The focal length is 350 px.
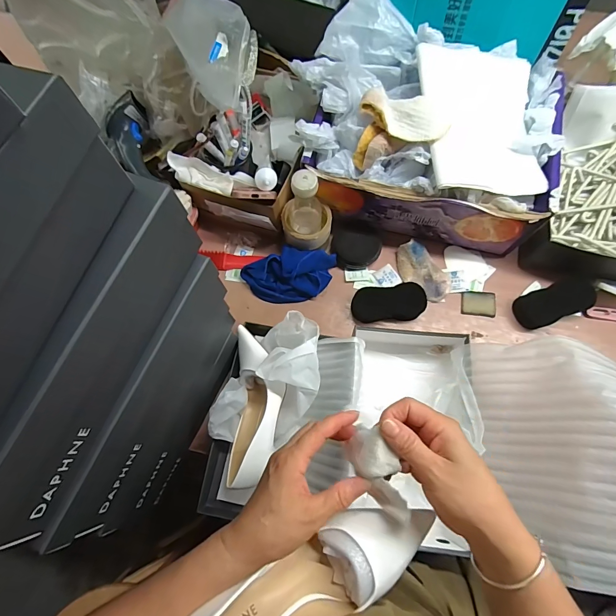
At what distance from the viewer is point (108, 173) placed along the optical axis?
0.863 ft

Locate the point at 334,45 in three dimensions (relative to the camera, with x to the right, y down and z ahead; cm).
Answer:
(4.5, -44.9, 60.3)

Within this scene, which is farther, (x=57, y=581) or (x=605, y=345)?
(x=57, y=581)

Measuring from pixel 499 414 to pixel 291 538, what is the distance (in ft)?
1.093

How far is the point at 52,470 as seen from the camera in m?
0.280

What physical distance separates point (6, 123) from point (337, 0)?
681 millimetres

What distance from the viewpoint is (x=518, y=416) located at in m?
0.456

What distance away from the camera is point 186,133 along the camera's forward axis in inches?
26.28

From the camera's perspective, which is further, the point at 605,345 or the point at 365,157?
the point at 605,345

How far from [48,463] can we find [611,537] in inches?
20.71

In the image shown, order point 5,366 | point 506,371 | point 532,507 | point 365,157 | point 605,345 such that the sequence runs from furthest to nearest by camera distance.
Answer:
point 605,345 > point 365,157 > point 506,371 > point 532,507 > point 5,366

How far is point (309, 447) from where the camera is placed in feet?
1.015

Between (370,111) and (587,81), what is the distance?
46.7 centimetres

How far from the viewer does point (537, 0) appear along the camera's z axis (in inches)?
20.66

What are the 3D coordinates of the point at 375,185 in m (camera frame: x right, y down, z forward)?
(0.110, -0.201, 0.577)

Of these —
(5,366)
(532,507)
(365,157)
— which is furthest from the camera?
(365,157)

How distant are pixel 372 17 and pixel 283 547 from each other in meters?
0.745

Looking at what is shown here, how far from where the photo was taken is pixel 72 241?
249mm

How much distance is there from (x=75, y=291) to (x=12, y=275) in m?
0.060

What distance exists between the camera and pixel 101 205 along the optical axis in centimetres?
26.5

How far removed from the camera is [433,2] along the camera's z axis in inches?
22.08

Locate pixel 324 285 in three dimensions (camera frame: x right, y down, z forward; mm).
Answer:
(30, -41, 650)

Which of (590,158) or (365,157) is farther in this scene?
(590,158)
